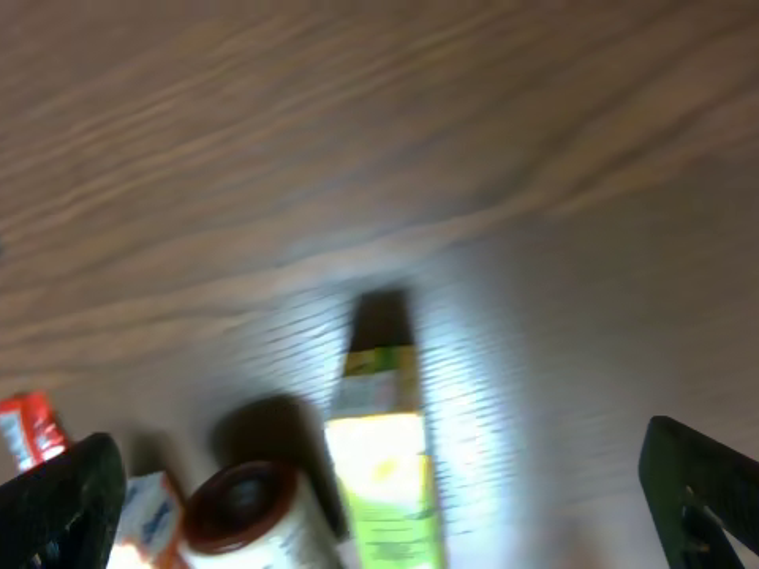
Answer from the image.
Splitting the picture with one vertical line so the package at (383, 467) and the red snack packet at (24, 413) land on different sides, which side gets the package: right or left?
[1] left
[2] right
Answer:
2
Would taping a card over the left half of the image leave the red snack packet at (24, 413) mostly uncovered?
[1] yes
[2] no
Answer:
2
